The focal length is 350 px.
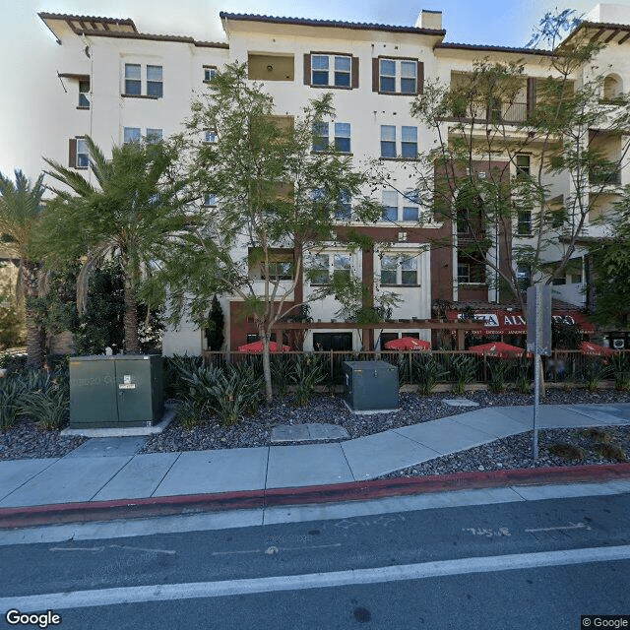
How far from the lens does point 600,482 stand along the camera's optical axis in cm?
498

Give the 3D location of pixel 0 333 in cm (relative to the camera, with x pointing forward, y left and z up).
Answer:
(1948, 1736, -101)

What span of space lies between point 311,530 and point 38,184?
1569cm

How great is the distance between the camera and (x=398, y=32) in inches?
647

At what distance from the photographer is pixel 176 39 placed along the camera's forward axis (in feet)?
52.4

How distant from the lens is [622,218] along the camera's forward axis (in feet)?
32.1

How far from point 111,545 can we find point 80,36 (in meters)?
21.8

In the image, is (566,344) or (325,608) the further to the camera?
(566,344)

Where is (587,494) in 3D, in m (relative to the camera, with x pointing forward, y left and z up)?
(4.63, -3.57, -2.36)

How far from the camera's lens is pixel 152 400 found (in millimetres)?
7016

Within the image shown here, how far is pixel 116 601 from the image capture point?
2916mm

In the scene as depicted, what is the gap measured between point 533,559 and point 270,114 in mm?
8811

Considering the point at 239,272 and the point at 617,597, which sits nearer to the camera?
the point at 617,597

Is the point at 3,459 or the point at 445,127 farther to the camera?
the point at 445,127

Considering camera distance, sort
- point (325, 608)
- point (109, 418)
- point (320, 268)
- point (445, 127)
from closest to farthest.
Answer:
point (325, 608), point (109, 418), point (320, 268), point (445, 127)

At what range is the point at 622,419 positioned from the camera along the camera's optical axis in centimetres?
736

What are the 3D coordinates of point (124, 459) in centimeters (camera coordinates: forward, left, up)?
(575, 311, -235)

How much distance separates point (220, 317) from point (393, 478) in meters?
12.4

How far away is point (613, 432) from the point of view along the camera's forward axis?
259 inches

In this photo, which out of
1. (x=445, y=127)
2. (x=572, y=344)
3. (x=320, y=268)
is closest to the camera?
(x=320, y=268)

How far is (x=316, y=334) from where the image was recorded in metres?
16.7

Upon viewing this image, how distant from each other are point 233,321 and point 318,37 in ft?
45.0

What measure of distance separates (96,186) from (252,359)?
1163 centimetres
